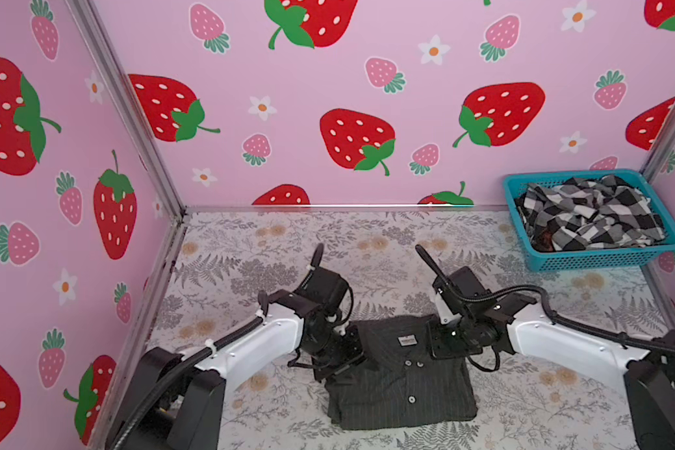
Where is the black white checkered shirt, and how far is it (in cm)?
(561, 215), 107.9 cm
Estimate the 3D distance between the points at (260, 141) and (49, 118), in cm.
42.5
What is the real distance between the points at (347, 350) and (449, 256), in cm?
44.4
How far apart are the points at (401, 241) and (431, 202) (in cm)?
17.4
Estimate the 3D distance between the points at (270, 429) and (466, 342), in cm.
40.3
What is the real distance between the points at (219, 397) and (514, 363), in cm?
65.3
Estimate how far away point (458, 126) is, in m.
1.09
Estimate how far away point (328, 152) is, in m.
1.15
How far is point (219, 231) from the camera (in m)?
1.19
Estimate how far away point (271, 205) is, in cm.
126.2
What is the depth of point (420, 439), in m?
0.86
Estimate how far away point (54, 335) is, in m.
0.81
